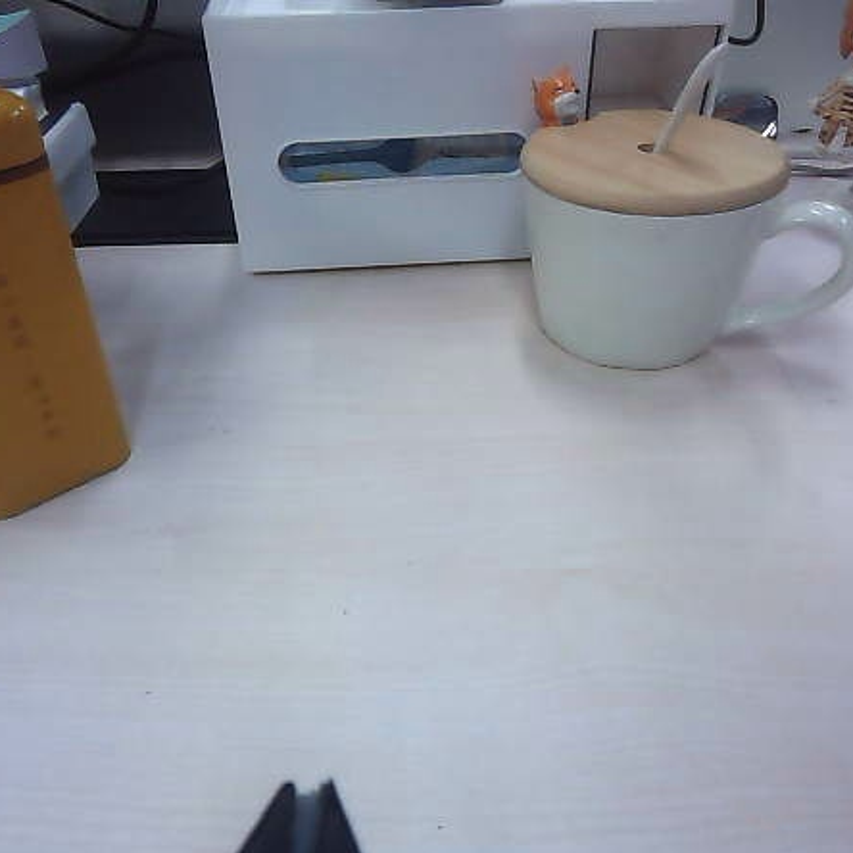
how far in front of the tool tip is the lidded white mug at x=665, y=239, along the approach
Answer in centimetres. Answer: approx. 25.5 cm
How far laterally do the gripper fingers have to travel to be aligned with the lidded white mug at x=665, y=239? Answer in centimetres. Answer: right 10.5 cm
